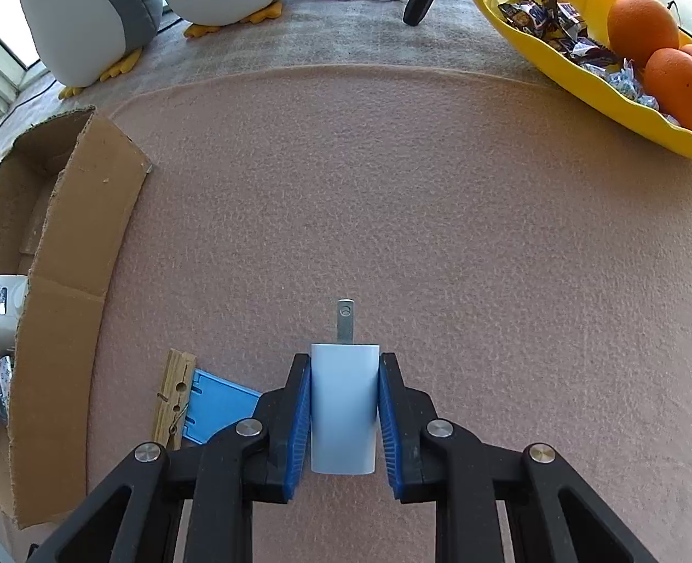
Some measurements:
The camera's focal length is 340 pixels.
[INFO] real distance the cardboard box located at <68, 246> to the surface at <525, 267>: 23.7 cm
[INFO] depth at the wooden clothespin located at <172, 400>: 14.0 cm
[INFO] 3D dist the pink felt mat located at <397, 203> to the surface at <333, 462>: 12.3 cm
